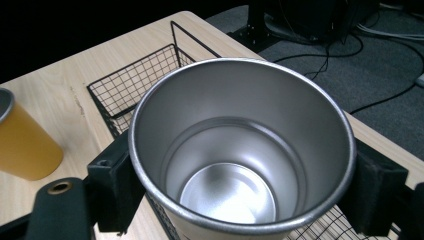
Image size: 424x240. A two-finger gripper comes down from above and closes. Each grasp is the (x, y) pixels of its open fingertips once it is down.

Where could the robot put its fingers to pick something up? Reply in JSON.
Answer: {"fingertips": [[120, 82], [135, 88]]}

